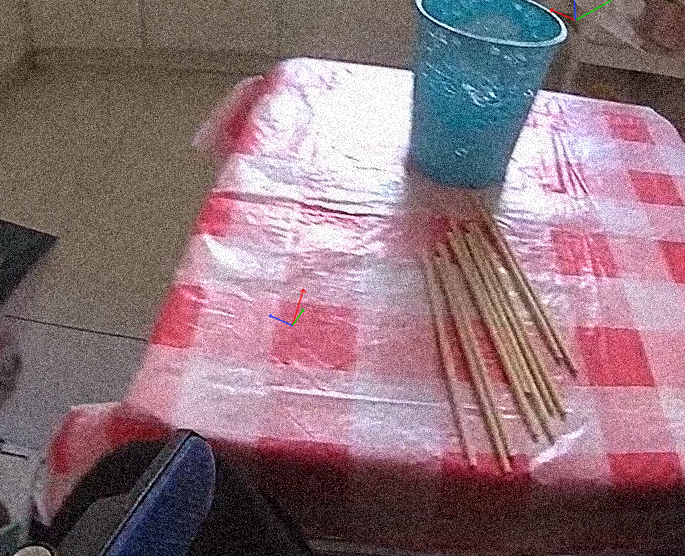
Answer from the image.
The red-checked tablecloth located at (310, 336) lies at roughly 412 mm from the camera.
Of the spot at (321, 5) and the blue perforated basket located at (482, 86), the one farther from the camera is the spot at (321, 5).
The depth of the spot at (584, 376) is 398 mm.
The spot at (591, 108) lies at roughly 665 mm from the camera.
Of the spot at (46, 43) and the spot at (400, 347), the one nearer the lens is the spot at (400, 347).
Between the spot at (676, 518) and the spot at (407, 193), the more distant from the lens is the spot at (407, 193).
